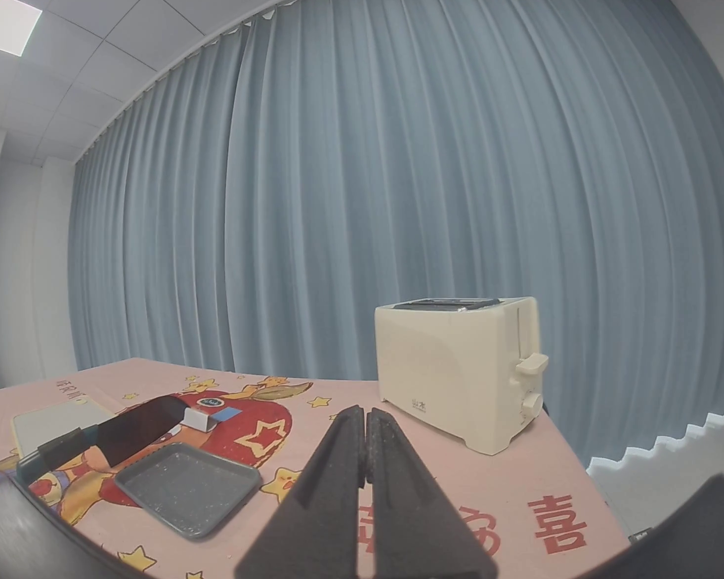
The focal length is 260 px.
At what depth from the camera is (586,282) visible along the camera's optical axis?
0.77 metres

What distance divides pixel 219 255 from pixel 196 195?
41.2 centimetres

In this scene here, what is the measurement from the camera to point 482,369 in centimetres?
24.1

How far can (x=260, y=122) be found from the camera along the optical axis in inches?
43.27

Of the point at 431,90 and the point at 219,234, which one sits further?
the point at 219,234

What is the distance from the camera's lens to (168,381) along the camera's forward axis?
0.53m

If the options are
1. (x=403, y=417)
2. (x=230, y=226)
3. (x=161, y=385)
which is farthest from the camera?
(x=230, y=226)

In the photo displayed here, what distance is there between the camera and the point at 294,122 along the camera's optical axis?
104.6cm

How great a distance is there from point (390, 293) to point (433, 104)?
790 mm

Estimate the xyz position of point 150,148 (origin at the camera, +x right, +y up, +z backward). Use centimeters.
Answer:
(-159.0, 103.5, -142.3)

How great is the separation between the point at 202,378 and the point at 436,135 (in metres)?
1.11

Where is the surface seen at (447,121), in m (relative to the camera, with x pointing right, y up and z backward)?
(0.347, 0.683, -0.891)

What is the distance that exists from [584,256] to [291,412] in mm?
1068

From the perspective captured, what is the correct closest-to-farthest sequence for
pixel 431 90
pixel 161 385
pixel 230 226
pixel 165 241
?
pixel 161 385 → pixel 431 90 → pixel 230 226 → pixel 165 241

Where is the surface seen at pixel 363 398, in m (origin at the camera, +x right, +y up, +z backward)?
(0.002, -0.189, -0.426)

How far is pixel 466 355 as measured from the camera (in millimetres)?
255

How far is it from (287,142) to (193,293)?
961mm

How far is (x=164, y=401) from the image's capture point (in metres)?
0.31

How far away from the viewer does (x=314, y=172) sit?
1.05 meters

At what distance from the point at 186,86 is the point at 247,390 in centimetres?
216.7

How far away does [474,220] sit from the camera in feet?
2.97

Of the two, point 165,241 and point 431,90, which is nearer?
point 431,90

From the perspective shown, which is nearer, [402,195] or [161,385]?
[161,385]
